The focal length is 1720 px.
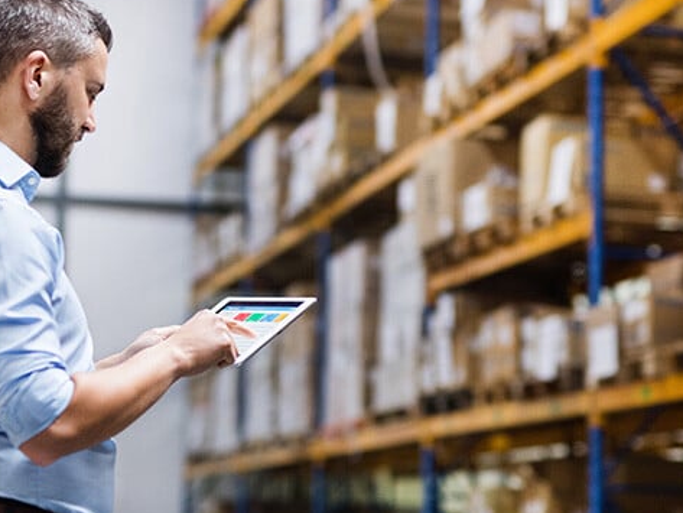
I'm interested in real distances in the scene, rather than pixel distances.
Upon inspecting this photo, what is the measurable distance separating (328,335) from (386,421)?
136 centimetres

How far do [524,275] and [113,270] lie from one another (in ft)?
11.6

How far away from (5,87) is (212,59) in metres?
12.7

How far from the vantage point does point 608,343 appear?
7.22 metres

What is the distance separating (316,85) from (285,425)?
242 centimetres

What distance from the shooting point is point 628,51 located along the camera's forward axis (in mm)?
7715

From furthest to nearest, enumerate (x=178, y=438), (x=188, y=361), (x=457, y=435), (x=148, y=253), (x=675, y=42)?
(x=178, y=438), (x=148, y=253), (x=457, y=435), (x=675, y=42), (x=188, y=361)

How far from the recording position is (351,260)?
35.5ft

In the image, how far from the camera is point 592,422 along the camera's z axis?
743 cm

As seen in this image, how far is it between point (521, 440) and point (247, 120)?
4.41 metres

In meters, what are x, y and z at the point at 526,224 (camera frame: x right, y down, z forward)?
(0.89, -0.15, 8.23)

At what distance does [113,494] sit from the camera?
2.45 metres

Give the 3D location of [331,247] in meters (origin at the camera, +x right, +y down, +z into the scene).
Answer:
(-0.07, -0.06, 11.86)

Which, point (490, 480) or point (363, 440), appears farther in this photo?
point (490, 480)

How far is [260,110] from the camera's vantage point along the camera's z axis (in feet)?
42.5

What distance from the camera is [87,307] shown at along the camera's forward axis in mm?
10348

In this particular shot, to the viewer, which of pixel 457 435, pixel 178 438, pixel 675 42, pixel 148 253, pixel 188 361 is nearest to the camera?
pixel 188 361

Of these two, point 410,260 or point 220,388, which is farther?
point 220,388

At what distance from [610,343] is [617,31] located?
135 cm

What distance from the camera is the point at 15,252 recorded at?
7.33 ft

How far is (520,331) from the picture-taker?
8.32m

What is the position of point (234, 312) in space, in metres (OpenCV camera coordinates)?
(-0.16, 0.08, 2.53)

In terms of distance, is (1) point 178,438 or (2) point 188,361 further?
(1) point 178,438
